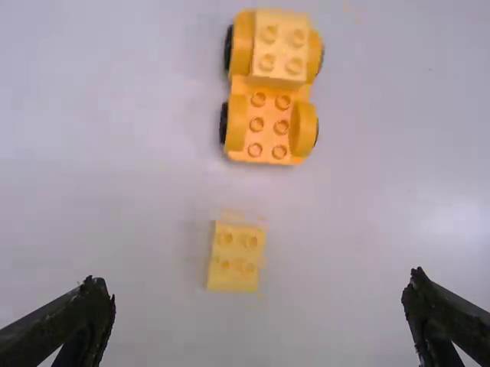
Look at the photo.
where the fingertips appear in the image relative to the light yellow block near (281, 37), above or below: below
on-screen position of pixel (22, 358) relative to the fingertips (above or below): below
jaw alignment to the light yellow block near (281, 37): right: 1.6 cm, up: 7.4 cm
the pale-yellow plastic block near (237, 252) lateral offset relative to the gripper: left: 0.9 cm
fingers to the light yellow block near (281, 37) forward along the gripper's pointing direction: 11.5 cm
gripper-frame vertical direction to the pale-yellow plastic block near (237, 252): down
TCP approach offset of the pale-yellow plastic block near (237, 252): 7.9 cm
